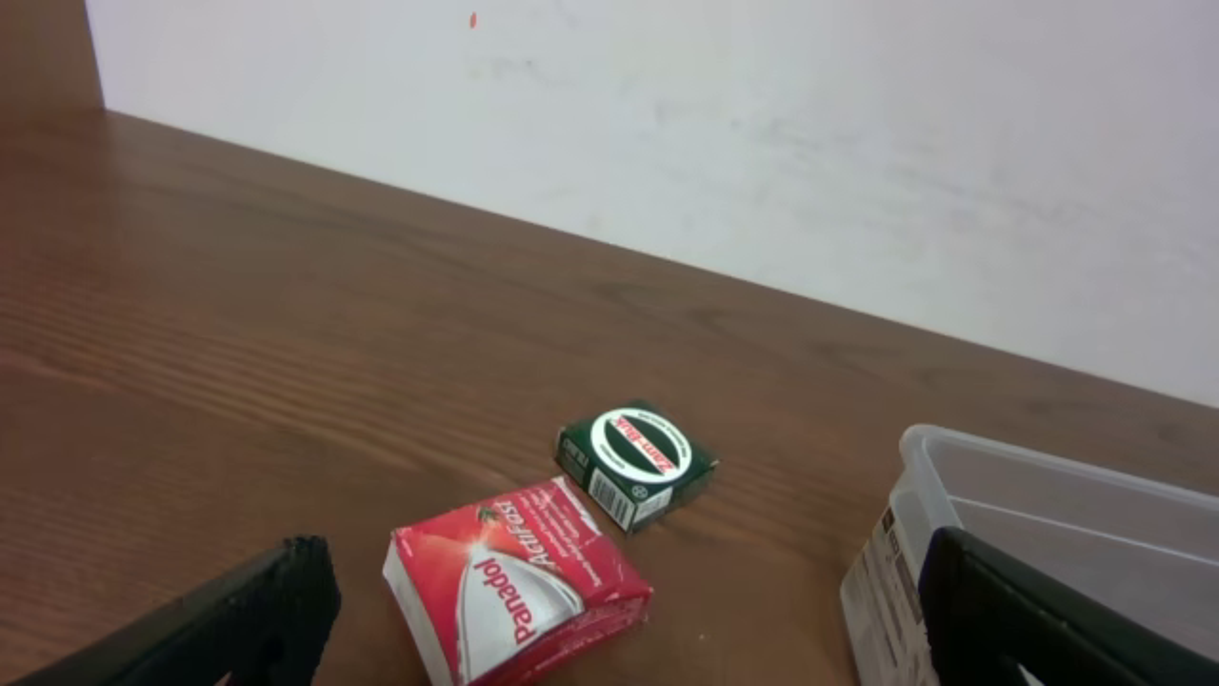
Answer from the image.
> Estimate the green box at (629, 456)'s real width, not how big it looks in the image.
65 mm, roughly.
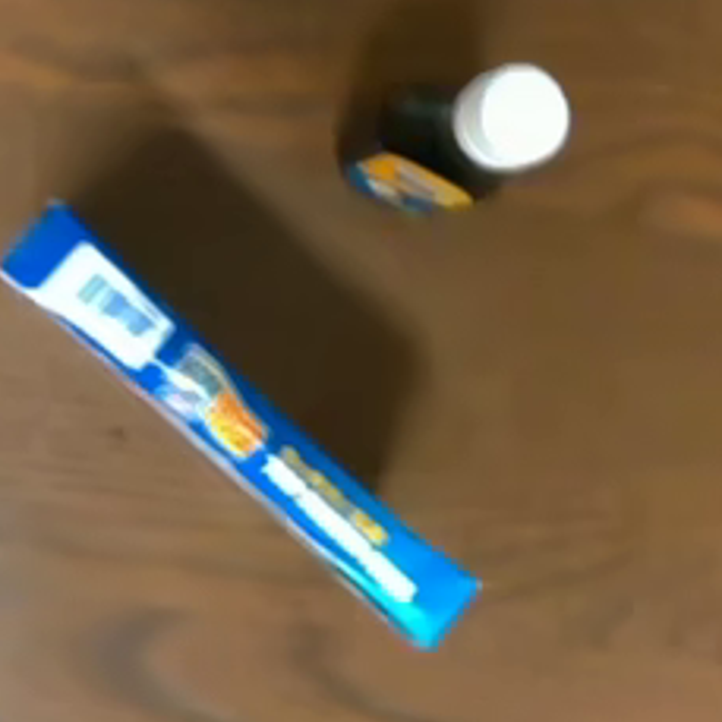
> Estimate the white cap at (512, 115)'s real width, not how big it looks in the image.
34 mm, roughly.
